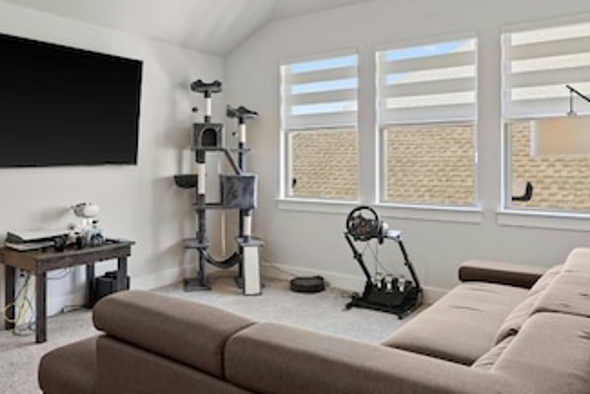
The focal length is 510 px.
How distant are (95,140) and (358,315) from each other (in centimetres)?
279

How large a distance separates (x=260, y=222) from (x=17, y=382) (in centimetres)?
329

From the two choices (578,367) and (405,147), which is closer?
(578,367)

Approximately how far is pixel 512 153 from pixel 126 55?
3.67 meters

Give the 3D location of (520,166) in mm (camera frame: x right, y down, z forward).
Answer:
(1908, -271, 4492)

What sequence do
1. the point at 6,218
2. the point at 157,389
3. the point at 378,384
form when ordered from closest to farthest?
the point at 378,384
the point at 157,389
the point at 6,218

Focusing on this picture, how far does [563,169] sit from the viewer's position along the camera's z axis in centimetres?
432

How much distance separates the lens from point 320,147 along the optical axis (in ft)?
18.5

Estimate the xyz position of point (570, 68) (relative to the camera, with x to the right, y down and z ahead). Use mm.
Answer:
(2173, -1028, 4161)

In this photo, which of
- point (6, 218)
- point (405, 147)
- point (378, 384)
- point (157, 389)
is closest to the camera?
point (378, 384)

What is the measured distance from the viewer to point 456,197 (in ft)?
15.8

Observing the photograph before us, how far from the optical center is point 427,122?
4892 millimetres

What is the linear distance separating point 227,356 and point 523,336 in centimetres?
90

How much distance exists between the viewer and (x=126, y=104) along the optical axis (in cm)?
473

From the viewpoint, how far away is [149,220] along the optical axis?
5197mm

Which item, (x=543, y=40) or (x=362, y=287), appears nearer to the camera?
(x=543, y=40)

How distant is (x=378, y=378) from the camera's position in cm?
131

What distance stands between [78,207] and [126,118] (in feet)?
3.29

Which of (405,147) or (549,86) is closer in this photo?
(549,86)

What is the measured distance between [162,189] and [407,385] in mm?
4413

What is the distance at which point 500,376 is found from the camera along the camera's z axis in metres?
1.28

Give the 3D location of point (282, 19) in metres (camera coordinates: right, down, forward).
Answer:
(-0.15, -1.98, 5.61)

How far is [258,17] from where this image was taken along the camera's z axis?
5.55 meters
